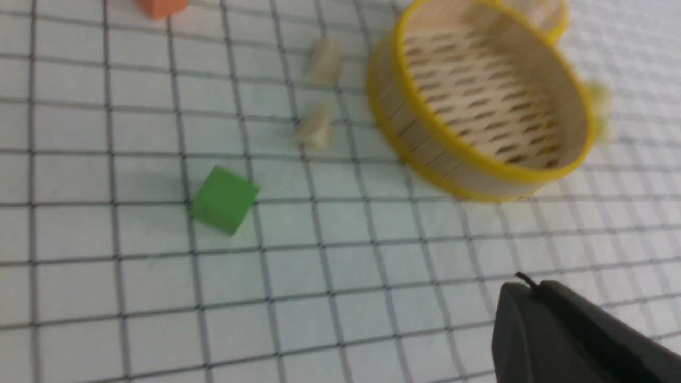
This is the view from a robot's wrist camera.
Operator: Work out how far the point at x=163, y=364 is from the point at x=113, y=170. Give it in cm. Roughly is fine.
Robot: About 14 cm.
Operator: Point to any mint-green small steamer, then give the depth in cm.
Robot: Not in the image.
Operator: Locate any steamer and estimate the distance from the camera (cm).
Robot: x=478, y=165, 41 cm
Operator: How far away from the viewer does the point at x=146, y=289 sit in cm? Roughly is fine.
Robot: About 32 cm.
